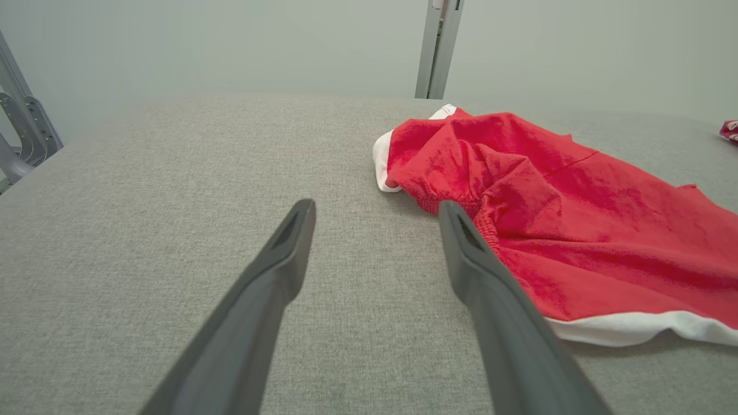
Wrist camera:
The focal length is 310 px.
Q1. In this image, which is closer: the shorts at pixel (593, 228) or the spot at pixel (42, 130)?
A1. The shorts at pixel (593, 228) is closer to the camera.

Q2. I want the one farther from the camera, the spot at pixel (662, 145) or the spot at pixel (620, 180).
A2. The spot at pixel (662, 145) is the farther one.

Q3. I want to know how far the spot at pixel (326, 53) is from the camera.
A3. Around 0.714 m.

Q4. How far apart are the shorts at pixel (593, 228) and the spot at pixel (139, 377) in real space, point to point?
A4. About 0.304 m.

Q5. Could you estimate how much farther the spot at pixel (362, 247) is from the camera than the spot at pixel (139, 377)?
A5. Around 0.067 m, I think.

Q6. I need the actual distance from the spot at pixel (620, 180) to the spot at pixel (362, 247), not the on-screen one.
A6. Around 0.222 m, point to point.

